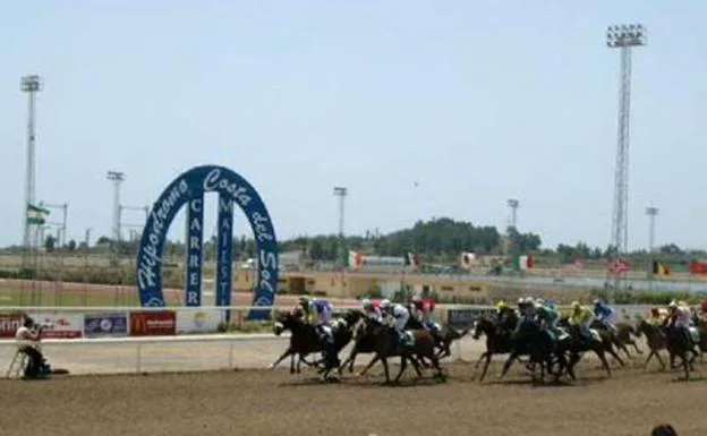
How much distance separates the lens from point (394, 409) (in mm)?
17797

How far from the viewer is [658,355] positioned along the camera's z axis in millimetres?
27766

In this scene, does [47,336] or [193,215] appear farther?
[193,215]

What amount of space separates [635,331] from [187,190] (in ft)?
44.9

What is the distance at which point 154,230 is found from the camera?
34.4 meters

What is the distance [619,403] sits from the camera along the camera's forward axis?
19.4m

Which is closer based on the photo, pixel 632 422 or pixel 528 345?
pixel 632 422

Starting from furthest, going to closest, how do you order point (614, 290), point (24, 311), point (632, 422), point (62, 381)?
point (614, 290) → point (24, 311) → point (62, 381) → point (632, 422)

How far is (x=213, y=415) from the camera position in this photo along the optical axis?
1647 cm

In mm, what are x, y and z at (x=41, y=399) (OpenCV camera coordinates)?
(-4752, 2760, 18094)

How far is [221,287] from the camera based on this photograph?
36.3 metres

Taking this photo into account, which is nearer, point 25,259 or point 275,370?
point 275,370

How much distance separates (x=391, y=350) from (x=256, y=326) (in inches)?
424

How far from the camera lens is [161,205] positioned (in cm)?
3500

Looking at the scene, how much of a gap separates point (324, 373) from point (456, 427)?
7627mm

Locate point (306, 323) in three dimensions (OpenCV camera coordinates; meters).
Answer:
(-0.92, 2.06, 23.20)

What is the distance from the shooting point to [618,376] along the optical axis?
25.2 meters

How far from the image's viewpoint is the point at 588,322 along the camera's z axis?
81.0 feet

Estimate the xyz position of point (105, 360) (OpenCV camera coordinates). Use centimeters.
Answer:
(-526, 304, 2527)

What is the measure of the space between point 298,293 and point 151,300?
123ft

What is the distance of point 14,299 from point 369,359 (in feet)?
90.2

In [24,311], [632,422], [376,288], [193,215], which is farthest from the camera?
[376,288]

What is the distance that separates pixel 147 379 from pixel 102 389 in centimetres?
203
